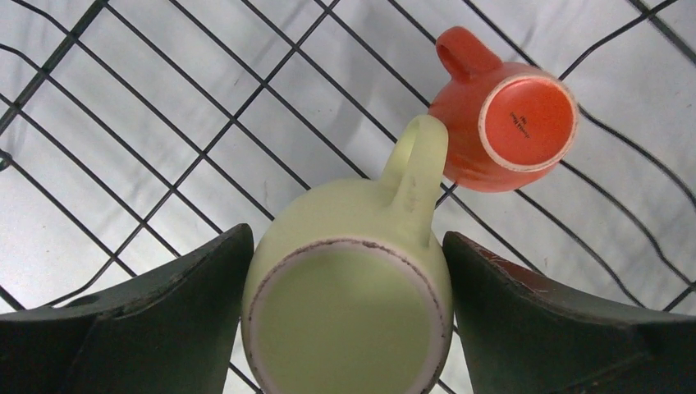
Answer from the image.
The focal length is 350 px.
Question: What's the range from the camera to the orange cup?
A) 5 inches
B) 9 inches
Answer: A) 5 inches

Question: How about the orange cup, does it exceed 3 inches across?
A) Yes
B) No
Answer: B) No

